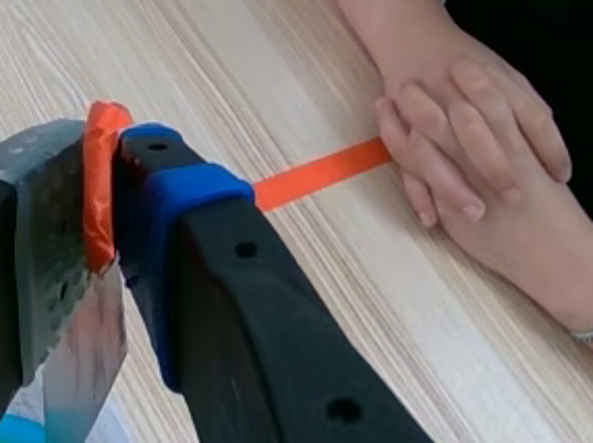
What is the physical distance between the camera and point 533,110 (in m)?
0.508

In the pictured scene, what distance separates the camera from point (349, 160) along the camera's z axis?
549 millimetres

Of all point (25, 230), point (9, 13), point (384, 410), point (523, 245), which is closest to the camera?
point (384, 410)

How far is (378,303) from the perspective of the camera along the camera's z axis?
1.644 feet

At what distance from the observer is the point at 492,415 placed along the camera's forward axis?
19.56 inches

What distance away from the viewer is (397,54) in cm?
57.2

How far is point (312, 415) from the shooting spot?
0.069 metres

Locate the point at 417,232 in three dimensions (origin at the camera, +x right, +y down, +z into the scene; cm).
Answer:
(7.6, 0.6, 54.2)

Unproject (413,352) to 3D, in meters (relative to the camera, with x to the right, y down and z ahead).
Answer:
(0.066, 0.075, 0.495)

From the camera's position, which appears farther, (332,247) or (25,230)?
(332,247)

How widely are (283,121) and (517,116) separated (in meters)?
0.145

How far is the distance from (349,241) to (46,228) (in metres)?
0.412

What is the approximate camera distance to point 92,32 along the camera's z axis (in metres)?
0.510

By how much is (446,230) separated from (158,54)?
21.9 cm

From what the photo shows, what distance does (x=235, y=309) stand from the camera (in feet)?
0.267

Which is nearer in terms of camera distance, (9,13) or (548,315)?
(9,13)

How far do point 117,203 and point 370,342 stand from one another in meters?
0.377
